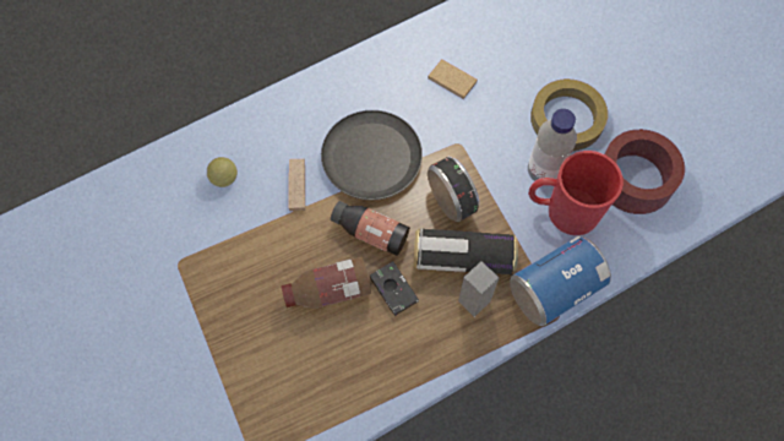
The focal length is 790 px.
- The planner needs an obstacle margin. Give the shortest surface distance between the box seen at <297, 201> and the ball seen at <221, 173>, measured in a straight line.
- ~71 millimeters
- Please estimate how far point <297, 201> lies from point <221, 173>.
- ~110 millimeters
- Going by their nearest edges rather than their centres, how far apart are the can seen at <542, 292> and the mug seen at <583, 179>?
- ~19 millimeters
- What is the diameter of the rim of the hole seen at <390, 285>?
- ~19 millimeters
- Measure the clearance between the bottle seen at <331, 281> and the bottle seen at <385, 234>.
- ~25 millimeters
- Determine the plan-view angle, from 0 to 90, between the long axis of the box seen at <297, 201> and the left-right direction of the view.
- ~87°
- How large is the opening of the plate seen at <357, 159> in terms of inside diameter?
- ~141 millimeters
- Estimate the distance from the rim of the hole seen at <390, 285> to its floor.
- ~10 millimeters
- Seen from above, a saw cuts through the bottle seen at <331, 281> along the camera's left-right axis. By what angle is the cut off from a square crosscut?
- ~75°
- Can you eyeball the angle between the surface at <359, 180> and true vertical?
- ~90°
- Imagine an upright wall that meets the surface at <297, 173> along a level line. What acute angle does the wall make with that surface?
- ~89°
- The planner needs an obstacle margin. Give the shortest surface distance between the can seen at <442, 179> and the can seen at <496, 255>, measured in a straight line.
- ~15 millimeters
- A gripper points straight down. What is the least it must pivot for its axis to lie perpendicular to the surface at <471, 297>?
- ~90°
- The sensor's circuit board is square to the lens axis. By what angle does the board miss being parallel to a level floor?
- ~24°
